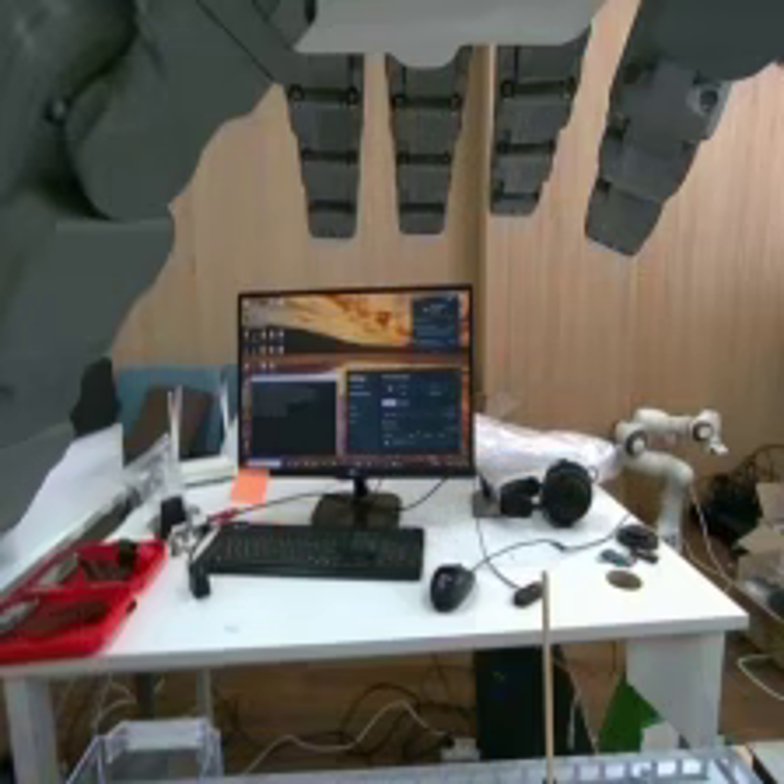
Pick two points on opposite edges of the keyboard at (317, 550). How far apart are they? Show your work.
Actual span ≈ 41.9 cm
Edges: (208, 547), (422, 554)
Span in pixels = √((422 − 208)² + (554 − 547)²) = 214 px
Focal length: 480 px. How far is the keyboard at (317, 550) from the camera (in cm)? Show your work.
Distance = focal length × actual span ÷ span in pixels = 480 × 41.9 ÷ 214 = 94.0 cm
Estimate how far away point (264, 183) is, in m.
2.577
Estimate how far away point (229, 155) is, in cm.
255.8
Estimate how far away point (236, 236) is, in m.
2.590
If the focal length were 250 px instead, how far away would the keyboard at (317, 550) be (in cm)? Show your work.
Distance = focal length × actual span ÷ span in pixels = 250 × 41.9 ÷ 214 = 48.9 cm
